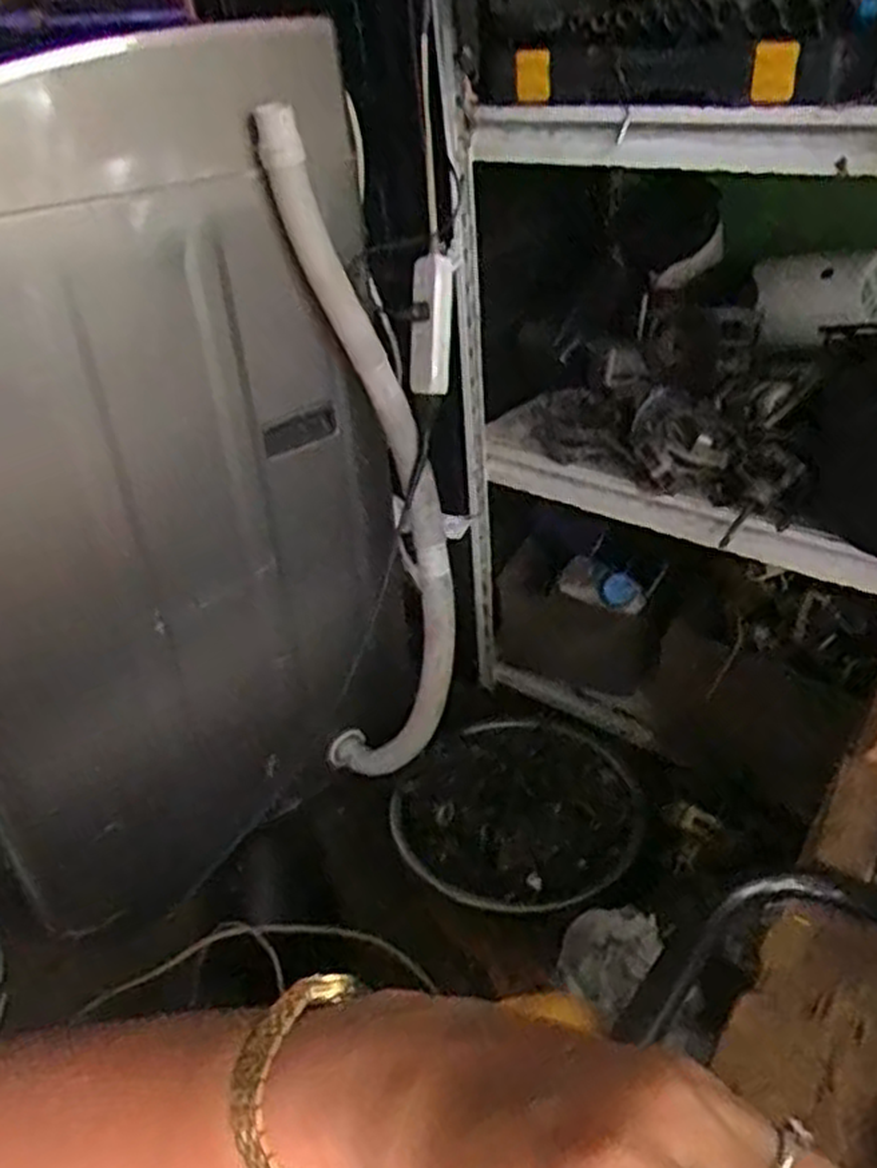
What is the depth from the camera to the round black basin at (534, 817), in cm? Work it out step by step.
Edges: (387, 817), (648, 817)
True span across the line of sight ≈ 31.9 cm
Apparent span = 648 − 387 = 261 px
Focal length ≈ 860 px
Depth = focal length × true span / apparent span = 860 × 31.9 / 261 = 105.1 cm
